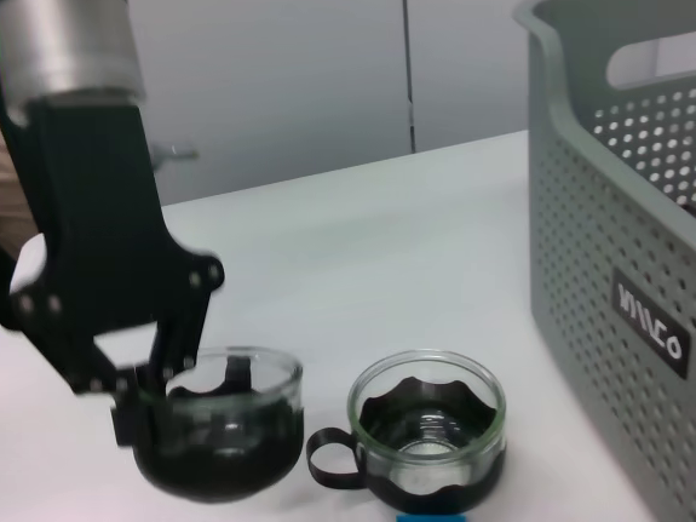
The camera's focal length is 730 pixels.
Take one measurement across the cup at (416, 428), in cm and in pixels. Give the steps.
Real size ≈ 7.7 cm
Edge pixels: (347, 405), (504, 457)
Size in the image = √((504 - 347)² + (457 - 405)²) = 165 px
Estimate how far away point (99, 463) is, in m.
0.416
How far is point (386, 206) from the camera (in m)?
0.617
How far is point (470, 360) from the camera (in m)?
0.374
